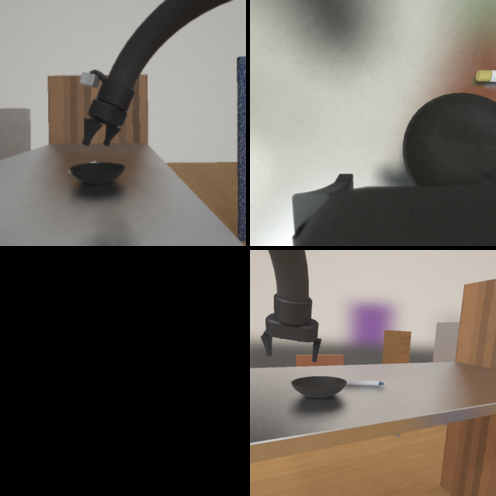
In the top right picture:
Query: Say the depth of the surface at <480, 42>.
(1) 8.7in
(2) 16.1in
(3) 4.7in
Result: 1
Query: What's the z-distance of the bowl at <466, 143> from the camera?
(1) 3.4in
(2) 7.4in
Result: 2
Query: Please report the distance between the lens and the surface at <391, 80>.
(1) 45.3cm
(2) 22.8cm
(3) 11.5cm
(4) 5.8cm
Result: 2
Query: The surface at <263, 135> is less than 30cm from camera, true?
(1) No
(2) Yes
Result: 2
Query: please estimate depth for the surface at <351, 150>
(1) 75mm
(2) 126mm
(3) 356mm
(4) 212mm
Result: 4
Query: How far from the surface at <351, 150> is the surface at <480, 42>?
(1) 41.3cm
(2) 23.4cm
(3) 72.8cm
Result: 2
